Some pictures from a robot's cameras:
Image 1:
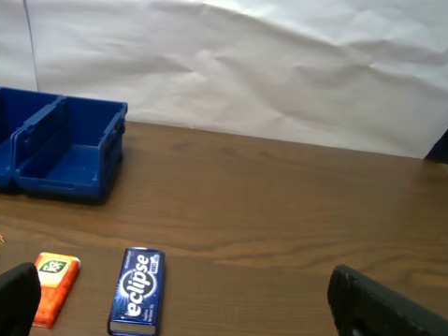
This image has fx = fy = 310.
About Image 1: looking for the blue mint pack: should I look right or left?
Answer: Left
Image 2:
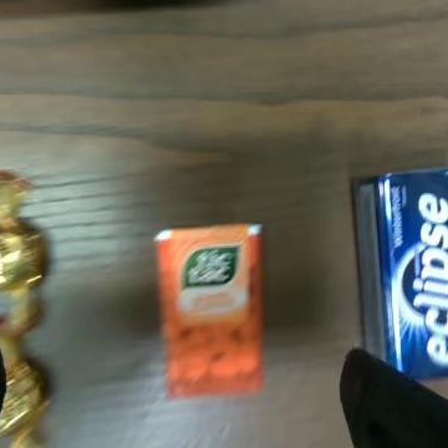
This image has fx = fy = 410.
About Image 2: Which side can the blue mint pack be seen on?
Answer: Right
